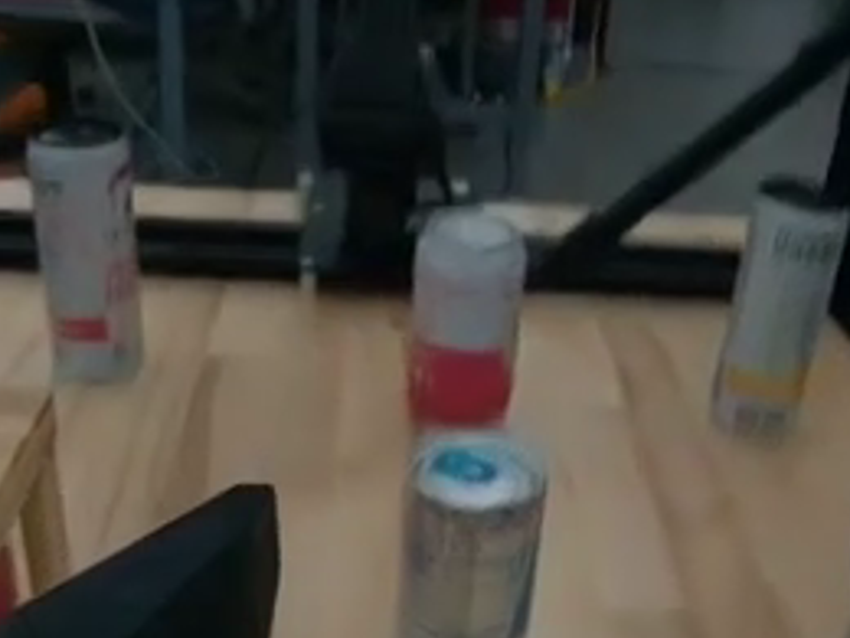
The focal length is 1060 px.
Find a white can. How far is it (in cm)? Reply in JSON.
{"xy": [80, 168], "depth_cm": 60.1}
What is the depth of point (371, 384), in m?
0.70
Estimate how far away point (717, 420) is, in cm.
69.8
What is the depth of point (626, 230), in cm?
84.1
